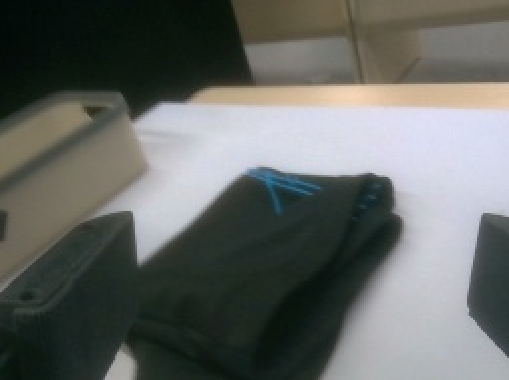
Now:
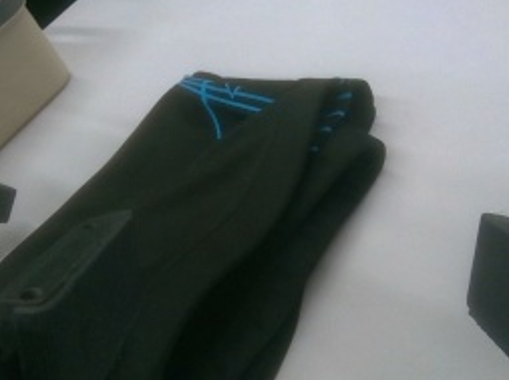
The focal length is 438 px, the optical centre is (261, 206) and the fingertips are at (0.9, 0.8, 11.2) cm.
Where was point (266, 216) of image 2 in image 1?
[321, 257]
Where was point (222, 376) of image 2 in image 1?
[289, 359]
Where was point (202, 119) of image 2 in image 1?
[265, 198]
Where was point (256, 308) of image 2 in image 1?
[312, 319]
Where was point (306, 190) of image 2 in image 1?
[348, 245]
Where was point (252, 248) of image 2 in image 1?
[312, 275]
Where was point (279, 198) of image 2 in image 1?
[330, 247]
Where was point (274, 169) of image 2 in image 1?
[326, 229]
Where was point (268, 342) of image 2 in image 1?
[321, 343]
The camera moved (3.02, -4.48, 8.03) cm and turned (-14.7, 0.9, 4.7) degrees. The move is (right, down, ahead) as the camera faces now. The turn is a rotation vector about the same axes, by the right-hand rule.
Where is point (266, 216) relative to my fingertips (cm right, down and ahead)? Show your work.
In image 1: (321, 257)
Lens distortion: small
Corrected for the turn = (321, 257) rotated by (14.7, -0.9, -4.7) degrees = (314, 139)
Parallax in y = 139 − 216 = -77 px
Pixels from centre = 139 − 206 = -67 px
Depth = (focal length × move down − pixels from centre × move ahead) / parallax = (438 × (-4.48) − (-67) × 8.03) / (-77) = (-1962.24 − (-538.01)) / (-77) = -1424.23 / (-77) = 18.5 cm
Right of the camera = (x − centre x) × depth / focal length = (266 − 261) × 18.5 / 438 = 0.2 cm
Down from the camera = (y − centre y) × depth / focal length = (216 − 206) × 18.5 / 438 = 0.4 cm
Offset = (right, down, depth) − fingertips = (0.2, 0.4, 18.5) − (0.9, 0.8, 11.2) = (-0.7, -0.4, 7.3) cm
Is that point where the fingertips would close? no
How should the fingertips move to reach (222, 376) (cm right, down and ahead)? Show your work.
In image 1: (289, 359)
Lens distortion: small
Corrected for the turn = (289, 359) rotated by (14.7, -0.9, -4.7) degrees = (288, 239)
Parallax in y = 239 − 376 = -137 px
Pixels from centre = 239 − 206 = 33 px
Depth = (focal length × move down − pixels from centre × move ahead) / parallax = (438 × (-4.48) − 33 × 8.03) / (-137) = (-1962.24 − 264.99) / (-137) = -2227.23 / (-137) = 16.3 cm
Right of the camera = (x − centre x) × depth / focal length = (222 − 261) × 16.3 / 438 = -1.5 cm
Down from the camera = (y − centre y) × depth / focal length = (376 − 206) × 16.3 / 438 = 6.3 cm
Offset = (right, down, depth) − fingertips = (-1.5, 6.3, 16.3) − (0.9, 0.8, 11.2) = (-2.4, 5.5, 5.1) cm
Is that point where the fingertips would close? no
